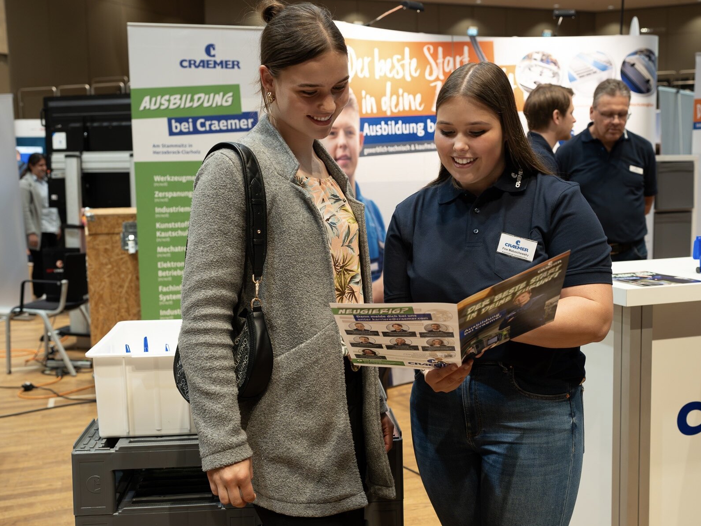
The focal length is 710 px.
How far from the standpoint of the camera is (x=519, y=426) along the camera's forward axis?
135 centimetres

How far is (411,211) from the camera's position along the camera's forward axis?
151 cm

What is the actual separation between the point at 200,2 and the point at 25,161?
559 centimetres

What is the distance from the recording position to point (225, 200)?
3.99ft

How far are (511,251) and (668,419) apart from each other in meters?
1.25

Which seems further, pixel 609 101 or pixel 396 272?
pixel 609 101

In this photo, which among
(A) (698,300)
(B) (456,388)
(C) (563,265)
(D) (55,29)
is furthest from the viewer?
(D) (55,29)

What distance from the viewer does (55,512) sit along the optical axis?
3333mm

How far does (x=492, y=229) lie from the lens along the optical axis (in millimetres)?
1359

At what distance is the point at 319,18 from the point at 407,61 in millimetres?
3662

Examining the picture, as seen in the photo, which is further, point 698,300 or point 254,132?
point 698,300

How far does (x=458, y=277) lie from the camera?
4.47 feet

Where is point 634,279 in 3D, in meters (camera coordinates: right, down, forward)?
(0.91, 0.05, 2.24)

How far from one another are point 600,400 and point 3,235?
23.4ft

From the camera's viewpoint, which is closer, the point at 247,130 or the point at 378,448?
the point at 378,448

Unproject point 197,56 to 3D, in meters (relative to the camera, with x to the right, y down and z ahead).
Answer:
(-0.84, -1.14, 3.93)

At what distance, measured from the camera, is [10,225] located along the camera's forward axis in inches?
302

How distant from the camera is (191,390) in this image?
1.23 meters

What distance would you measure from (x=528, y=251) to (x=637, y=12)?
16504mm

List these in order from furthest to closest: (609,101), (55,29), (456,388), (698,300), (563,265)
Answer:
(55,29) → (609,101) → (698,300) → (456,388) → (563,265)

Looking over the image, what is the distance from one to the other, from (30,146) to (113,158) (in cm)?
547

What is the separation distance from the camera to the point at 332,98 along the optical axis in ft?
4.23

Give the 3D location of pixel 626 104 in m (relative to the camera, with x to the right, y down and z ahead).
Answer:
(1.57, -0.90, 3.98)
